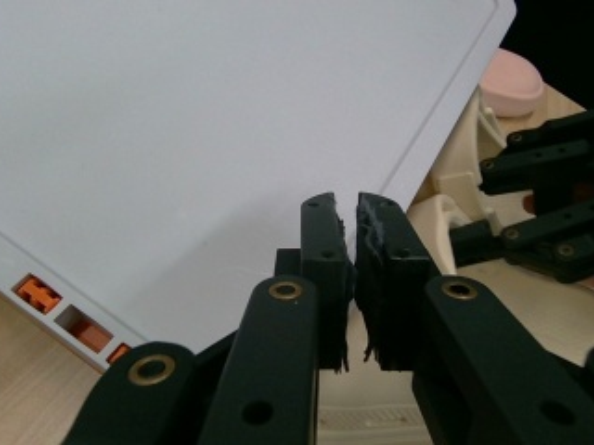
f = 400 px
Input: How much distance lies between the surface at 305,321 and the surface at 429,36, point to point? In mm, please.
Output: 154 millimetres
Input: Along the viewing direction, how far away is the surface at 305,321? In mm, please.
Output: 65 millimetres
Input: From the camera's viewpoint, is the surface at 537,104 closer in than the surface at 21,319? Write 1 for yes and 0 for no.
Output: 0
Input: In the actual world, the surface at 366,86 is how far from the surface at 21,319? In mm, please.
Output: 239 millimetres
